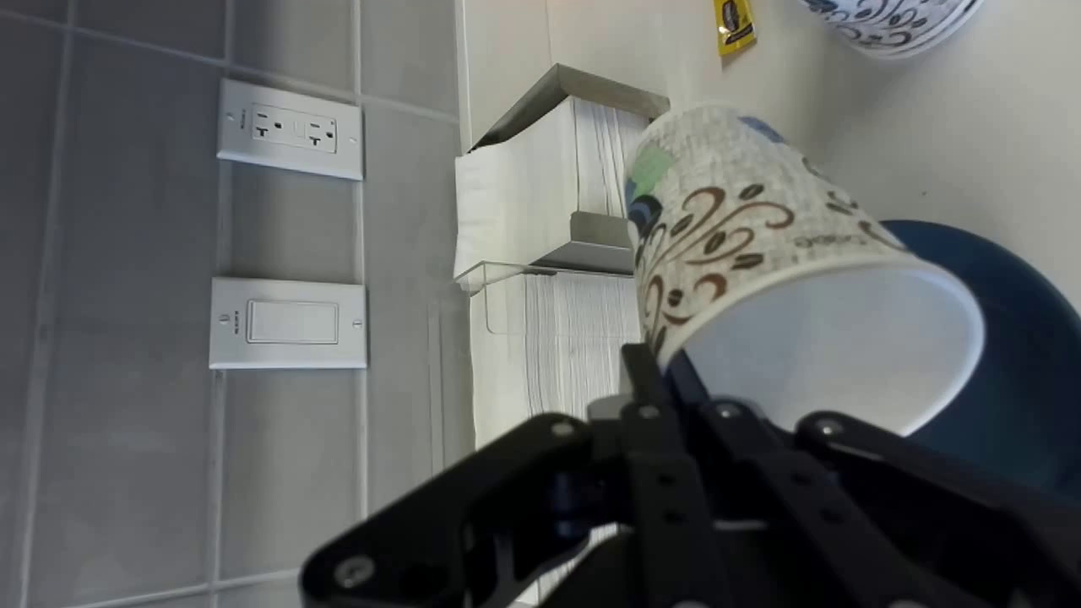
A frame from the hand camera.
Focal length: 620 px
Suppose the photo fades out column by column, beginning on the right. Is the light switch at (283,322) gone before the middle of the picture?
no

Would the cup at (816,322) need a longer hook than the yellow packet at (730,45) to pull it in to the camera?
no

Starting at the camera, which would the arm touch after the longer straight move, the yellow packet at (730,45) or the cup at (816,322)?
the yellow packet

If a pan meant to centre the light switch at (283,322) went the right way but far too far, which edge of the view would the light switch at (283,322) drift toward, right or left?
right

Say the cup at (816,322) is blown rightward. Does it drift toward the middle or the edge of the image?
the edge

